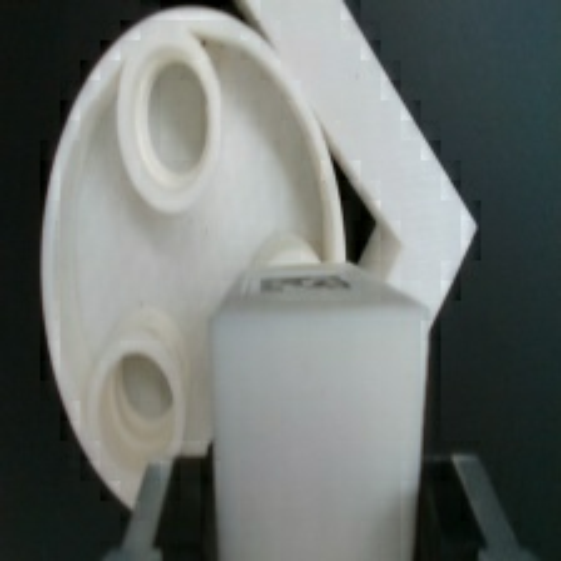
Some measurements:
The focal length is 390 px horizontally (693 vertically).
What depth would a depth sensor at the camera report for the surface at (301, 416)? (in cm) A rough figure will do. It's roughly 7 cm from the lens.
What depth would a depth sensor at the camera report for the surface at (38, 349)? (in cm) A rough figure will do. It's roughly 16 cm from the lens.
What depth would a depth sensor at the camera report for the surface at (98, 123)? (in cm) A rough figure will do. It's roughly 14 cm from the lens.
